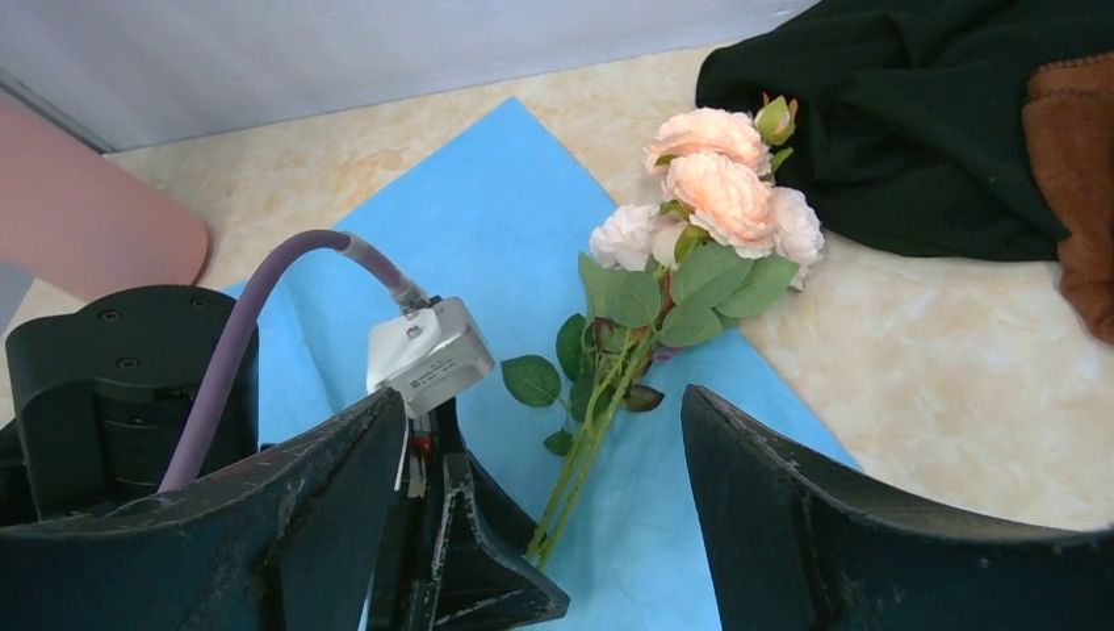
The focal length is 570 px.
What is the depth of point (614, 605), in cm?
31.9
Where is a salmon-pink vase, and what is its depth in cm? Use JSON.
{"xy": [99, 233], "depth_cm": 47.5}
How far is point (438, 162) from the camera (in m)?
0.52
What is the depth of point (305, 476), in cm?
8.9
